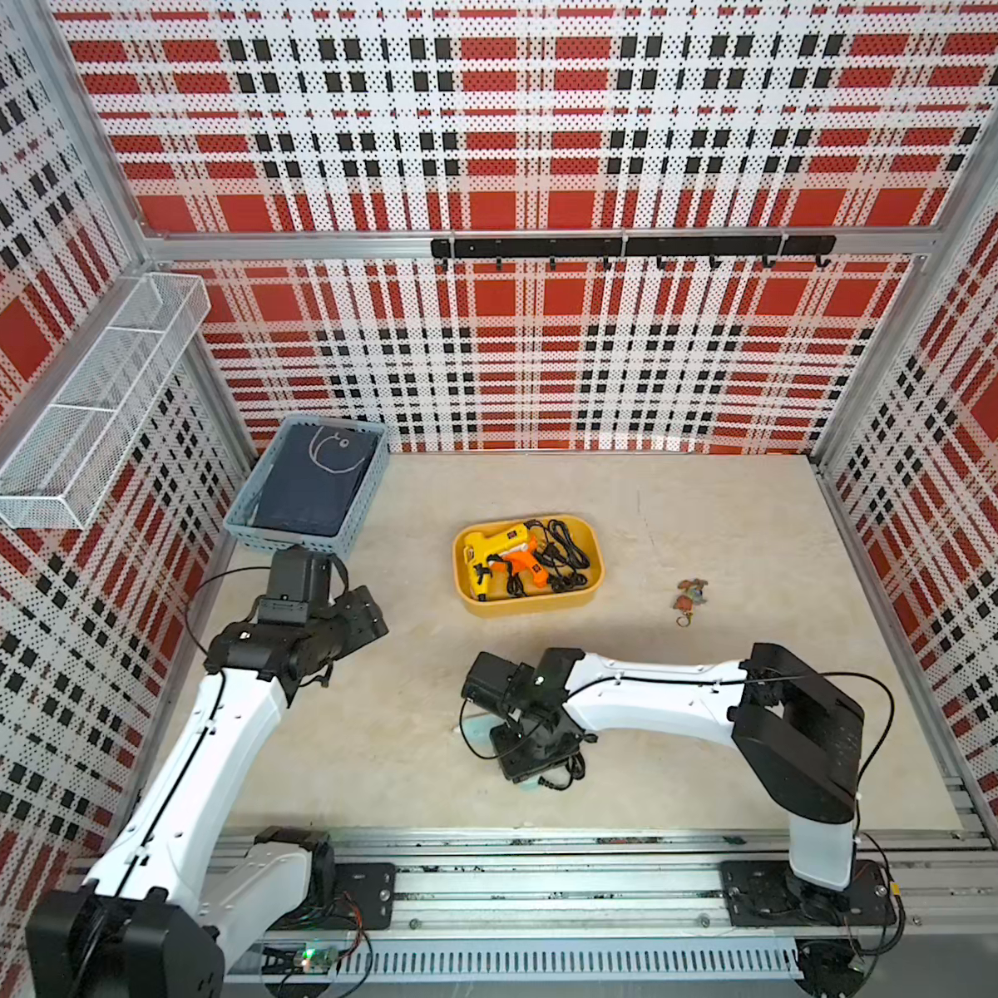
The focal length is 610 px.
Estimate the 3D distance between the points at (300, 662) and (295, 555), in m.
0.109
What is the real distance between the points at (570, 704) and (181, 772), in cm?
33.4
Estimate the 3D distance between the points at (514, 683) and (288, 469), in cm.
67.3
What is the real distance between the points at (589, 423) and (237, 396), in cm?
69.2
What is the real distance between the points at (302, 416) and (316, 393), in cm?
6.6
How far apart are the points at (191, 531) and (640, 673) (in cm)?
86.1
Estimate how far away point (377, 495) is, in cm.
117.7
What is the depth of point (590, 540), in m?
1.033
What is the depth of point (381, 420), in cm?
122.9
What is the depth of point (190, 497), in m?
1.074
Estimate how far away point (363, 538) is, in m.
1.108
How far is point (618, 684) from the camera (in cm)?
57.0
